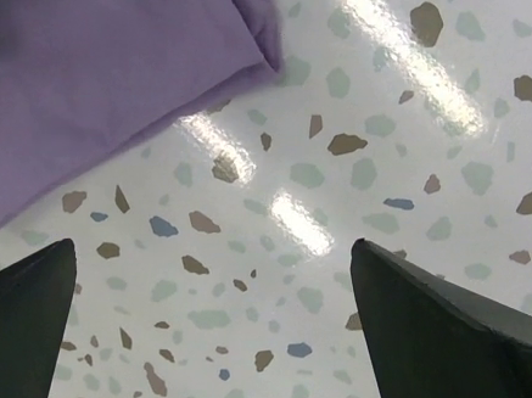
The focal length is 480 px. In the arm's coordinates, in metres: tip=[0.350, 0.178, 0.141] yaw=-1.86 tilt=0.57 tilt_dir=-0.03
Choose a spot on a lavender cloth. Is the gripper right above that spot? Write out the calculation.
Lavender cloth: at (127, 20)
Going straight down, the gripper lands at: (251, 149)
Error right in the picture ≈ -0.069 m
Error up in the picture ≈ 0.069 m
Picture right, in the arm's axes = (cos(yaw), sin(yaw)) = (cos(-1.86), sin(-1.86)) = (-0.285, -0.958)
Picture up, in the arm's axes = (-sin(yaw), cos(yaw)) = (0.958, -0.285)
Move = error right × picture right + error up × picture up = -0.069 × (-0.285, -0.958) + 0.069 × (0.958, -0.285) = (0.086, 0.046) m
Target = tip + move = (0.350, 0.178) + (0.086, 0.046) = (0.436, 0.224) m
Distance to move = √(0.086² + 0.046²) = 0.098 m
Lined up (within 0.02 m)? 0.098 ≥ 0.02, so no
